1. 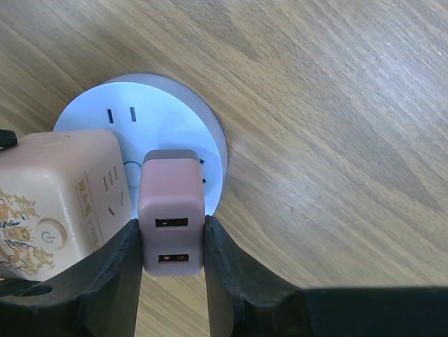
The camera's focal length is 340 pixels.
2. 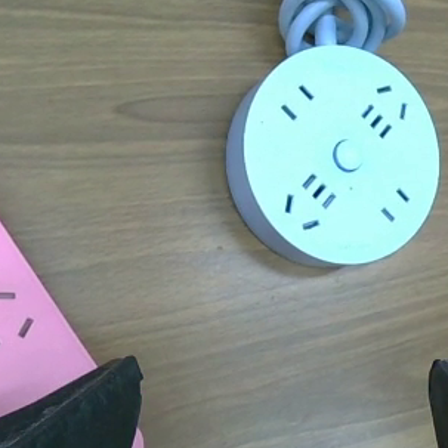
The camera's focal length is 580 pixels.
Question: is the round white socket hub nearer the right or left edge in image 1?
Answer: left

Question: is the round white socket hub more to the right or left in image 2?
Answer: right

